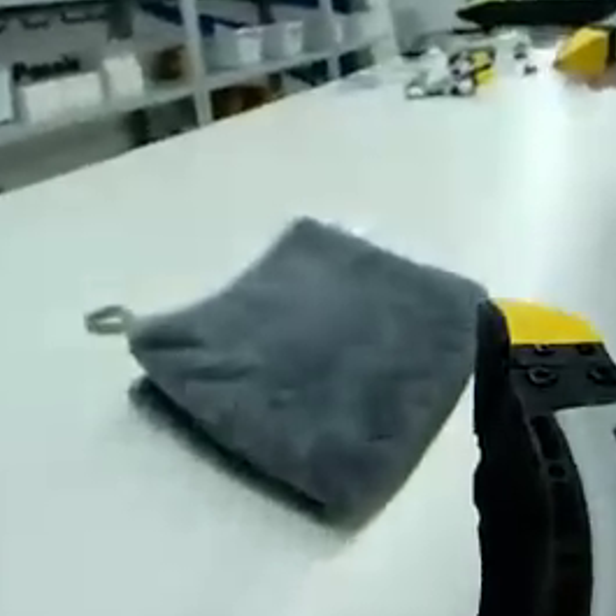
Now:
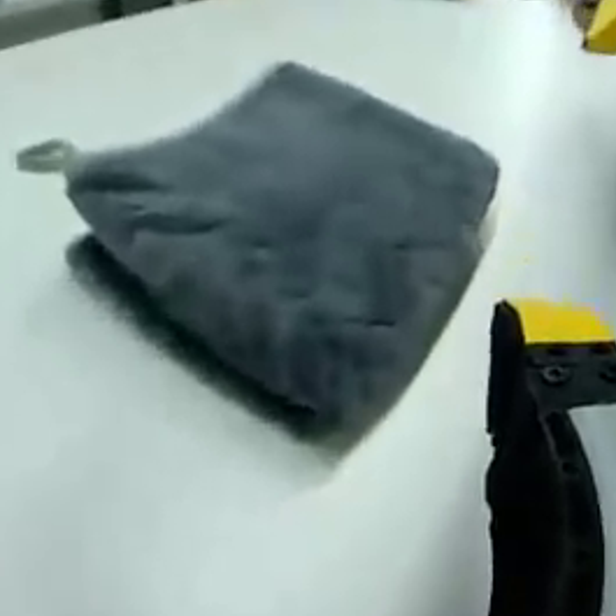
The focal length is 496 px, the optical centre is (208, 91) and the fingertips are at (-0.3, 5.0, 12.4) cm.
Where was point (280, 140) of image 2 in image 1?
[298, 293]
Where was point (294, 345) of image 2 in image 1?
[311, 458]
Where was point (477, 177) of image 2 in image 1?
[464, 310]
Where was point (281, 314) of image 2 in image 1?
[301, 437]
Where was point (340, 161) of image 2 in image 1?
[347, 308]
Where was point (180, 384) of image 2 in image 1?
[224, 490]
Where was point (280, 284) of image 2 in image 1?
[299, 416]
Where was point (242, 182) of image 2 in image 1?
[268, 333]
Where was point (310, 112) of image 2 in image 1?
[322, 266]
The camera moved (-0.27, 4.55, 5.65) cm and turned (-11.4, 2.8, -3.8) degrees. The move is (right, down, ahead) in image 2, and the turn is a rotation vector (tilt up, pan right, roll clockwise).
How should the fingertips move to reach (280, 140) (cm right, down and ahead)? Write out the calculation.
Match in image 1: (298, 293)
Lens distortion: too large to triangulate
Estimated depth ≈ 25.7 cm
Right of the camera = (x - centre x) * depth / focal length = (280 - 208) * 25.7 / 496 = 3.7 cm
Down from the camera = (y - centre y) * depth / focal length = (140 - 91) * 25.7 / 496 = 2.5 cm
Offset = (right, down, depth) - fingertips = (3.7, 2.5, 25.7) - (-0.3, 5.0, 12.4) = (4.0, -2.5, 13.3) cm
Would closing now pinch that exact spot? no
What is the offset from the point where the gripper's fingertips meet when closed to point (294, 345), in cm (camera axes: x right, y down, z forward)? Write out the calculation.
Match in image 1: (311, 458)
Lens distortion: too large to triangulate
Estimated depth ≈ 15.2 cm
Right of the camera ≈ 2.9 cm
Down from the camera ≈ 8.7 cm
Offset = (right, down, depth) - fingertips = (2.9, 8.7, 15.2) - (-0.3, 5.0, 12.4) = (3.2, 3.7, 2.8) cm
Would closing now pinch that exact spot? no
